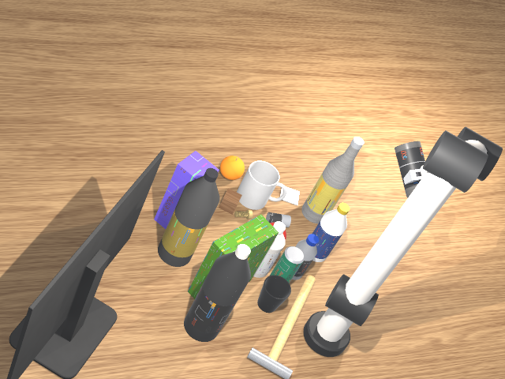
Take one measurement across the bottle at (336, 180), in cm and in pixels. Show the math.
Physical size ≈ 7.5 cm
Endpoints: (322, 171), (346, 186)
Size in pixels = sqrt((346 - 322)^2 + (186 - 171)^2) = 28 px
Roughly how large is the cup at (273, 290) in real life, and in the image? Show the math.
Physical size ≈ 9.2 cm
Endpoints: (258, 305), (285, 279)
Size in pixels = sqrt((285 - 258)^2 + (305 - 279)^2) = 37 px
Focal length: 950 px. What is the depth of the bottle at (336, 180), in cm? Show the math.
Distance from the camera = focal length * physical size / size in pixels = 950 * 7.5 / 28 = 254.5 cm
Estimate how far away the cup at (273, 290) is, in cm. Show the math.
Distance from the camera = focal length * physical size / size in pixels = 950 * 9.2 / 37 = 236.2 cm
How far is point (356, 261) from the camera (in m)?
2.588
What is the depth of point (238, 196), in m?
2.537
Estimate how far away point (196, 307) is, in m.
2.192
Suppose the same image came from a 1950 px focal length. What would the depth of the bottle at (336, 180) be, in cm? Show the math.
Distance from the camera = focal length * physical size / size in pixels = 1950 * 7.5 / 28 = 522.3 cm
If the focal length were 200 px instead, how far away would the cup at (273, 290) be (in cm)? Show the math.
Distance from the camera = focal length * physical size / size in pixels = 200 * 9.2 / 37 = 49.7 cm
